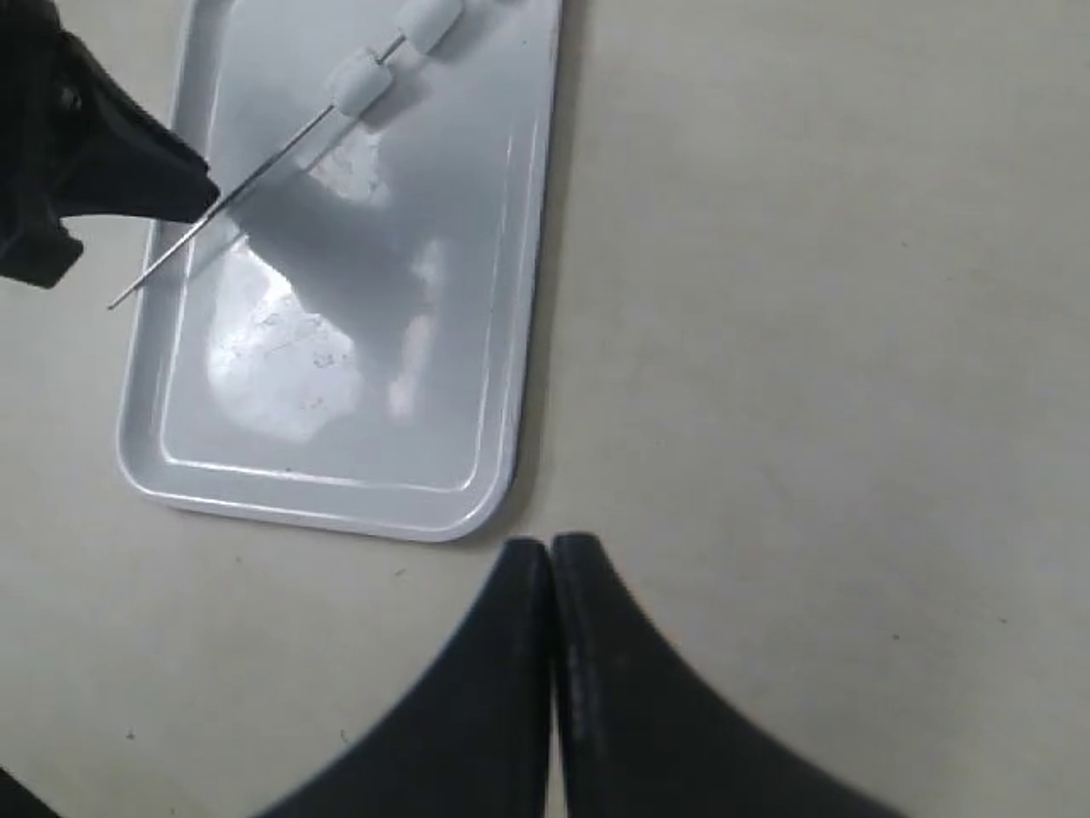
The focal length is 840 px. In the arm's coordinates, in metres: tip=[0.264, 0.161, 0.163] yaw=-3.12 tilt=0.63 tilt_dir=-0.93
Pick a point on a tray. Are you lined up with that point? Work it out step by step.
Tray: at (327, 358)
Going straight down, the gripper lands at: (740, 546)
Offset right in the image ≈ -0.169 m
Offset up in the image ≈ 0.071 m
Image right, in the arm's axes = (cos(yaw), sin(yaw)) = (cos(-3.12), sin(-3.12)) = (-1.000, -0.022)
Image up, in the arm's axes = (-sin(yaw), cos(yaw)) = (0.022, -1.000)
Move = offset right · image right + offset up · image up = -0.169 · (-1.000, -0.022) + 0.071 · (0.022, -1.000) = (0.171, -0.067) m
New position = tip + move = (0.264, 0.161) + (0.171, -0.067) = (0.435, 0.094) m
Length of the move = √(0.171² + (-0.067)²) = 0.184 m
Lined up (within 0.02 m)? 0.184 ≥ 0.02, so no
